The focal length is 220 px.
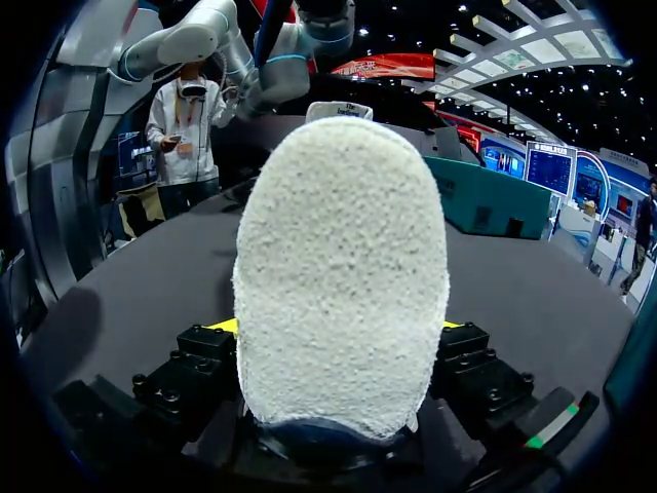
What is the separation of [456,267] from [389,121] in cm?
259.8

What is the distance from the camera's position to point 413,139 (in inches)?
91.90

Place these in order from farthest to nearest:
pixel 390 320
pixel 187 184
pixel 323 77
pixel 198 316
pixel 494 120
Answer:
pixel 494 120
pixel 323 77
pixel 187 184
pixel 198 316
pixel 390 320

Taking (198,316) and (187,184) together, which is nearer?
(198,316)

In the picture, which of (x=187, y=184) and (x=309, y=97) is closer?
(x=187, y=184)

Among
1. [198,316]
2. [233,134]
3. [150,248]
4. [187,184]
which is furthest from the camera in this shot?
[233,134]

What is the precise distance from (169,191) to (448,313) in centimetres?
139.6

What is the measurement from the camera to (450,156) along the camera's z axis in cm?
76.0

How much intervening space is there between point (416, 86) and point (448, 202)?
21.767ft

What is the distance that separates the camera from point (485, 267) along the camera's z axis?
259mm

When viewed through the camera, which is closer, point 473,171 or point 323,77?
point 473,171

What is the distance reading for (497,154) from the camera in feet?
16.698

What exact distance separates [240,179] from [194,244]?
97.18 inches

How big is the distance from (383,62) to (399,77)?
659mm

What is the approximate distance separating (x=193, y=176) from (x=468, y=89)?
7.788 metres

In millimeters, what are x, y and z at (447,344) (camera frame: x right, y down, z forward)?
(42, 39, 64)

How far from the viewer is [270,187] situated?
0.177ft

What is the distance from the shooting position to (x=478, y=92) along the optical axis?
4.723m

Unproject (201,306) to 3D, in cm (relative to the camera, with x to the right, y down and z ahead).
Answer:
(-11.8, 6.3, 16.6)

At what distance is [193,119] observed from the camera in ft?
2.991

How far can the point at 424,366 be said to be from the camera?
0.164 ft

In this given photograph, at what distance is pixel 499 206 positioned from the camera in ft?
1.169

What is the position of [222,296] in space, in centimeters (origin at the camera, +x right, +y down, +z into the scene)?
(-10.4, 5.7, 18.5)
